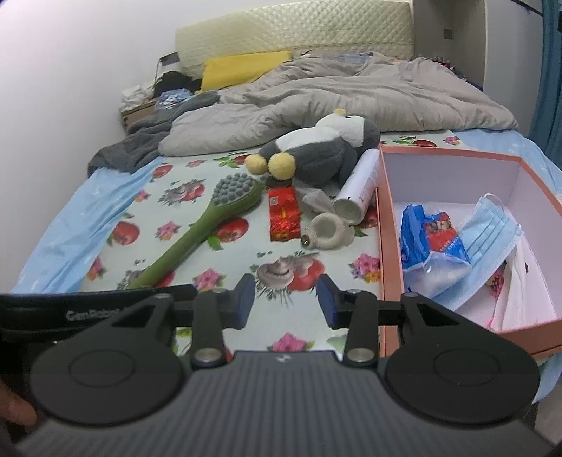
Which edge of the photo, left or right, is the blue pouch near <428, 246> farther from?
(A) right
(B) left
B
Towing the blue pouch near <428, 246> and the white tube near <355, 190> away from the lens together, is the blue pouch near <428, 246> the trailing one?
(A) yes
(B) no
A
If a sensor reports each object's distance from the lens in meters, which reading would be lower, the red packet near <283, 216> or the blue pouch near <428, 246>?
(A) the red packet
(B) the blue pouch
B
Suppose I flip the picture like a mirror. Where does the plush near <316, 150> land relative to the blue mask near <488, 231>: left or right?
(A) left
(B) right
B
I want a half-size crop that excludes the blue mask near <488, 231>. Which half do I discard, right or left?
(A) left
(B) right
B
If the camera were focused on the plush near <316, 150>, would switching to the blue mask near <488, 231> mean focusing nearer?
(A) yes
(B) no
A
